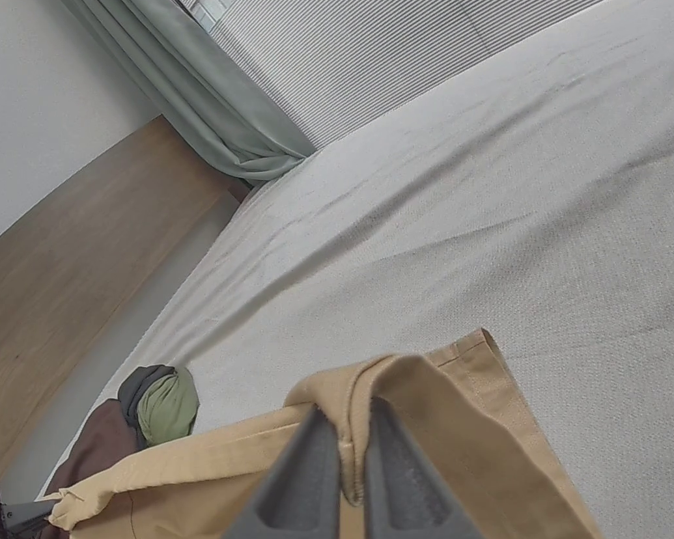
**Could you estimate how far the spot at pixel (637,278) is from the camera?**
17.4 cm.

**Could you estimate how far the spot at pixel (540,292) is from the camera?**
22.5 cm.

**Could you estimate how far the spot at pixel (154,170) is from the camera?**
105.7 cm.

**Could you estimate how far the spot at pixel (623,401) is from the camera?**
14.2 cm.

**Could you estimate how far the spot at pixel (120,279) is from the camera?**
91.7 cm.

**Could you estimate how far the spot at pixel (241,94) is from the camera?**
103.5 cm.

